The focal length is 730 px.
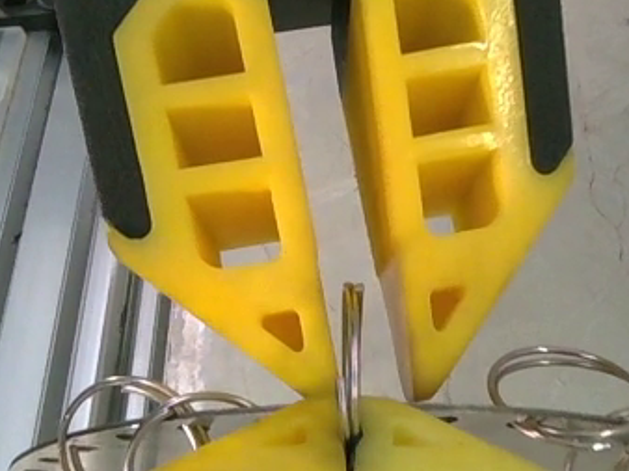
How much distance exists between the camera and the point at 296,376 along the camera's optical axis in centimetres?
9.7

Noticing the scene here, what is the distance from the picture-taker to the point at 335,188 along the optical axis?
26.7cm

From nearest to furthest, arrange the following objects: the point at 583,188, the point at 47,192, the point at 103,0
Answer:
the point at 103,0, the point at 583,188, the point at 47,192

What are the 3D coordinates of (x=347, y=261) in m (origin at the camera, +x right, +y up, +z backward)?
(0.011, -0.009, -0.255)

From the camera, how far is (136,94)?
0.091m

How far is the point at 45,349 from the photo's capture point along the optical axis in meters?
0.259

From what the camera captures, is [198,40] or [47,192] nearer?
[198,40]

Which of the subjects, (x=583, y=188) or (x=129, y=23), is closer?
(x=129, y=23)

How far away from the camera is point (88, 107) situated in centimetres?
9.1

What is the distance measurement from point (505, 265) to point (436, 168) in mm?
16

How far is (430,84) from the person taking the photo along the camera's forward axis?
95mm

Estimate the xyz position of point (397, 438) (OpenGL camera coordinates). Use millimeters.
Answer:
(9, -22, -83)

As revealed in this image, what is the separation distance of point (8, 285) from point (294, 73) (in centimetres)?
13.4

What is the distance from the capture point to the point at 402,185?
0.311ft

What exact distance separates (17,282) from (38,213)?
2.8 cm

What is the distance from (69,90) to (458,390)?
198 mm

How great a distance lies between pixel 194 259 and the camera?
0.094 meters

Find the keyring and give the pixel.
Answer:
(626,444)
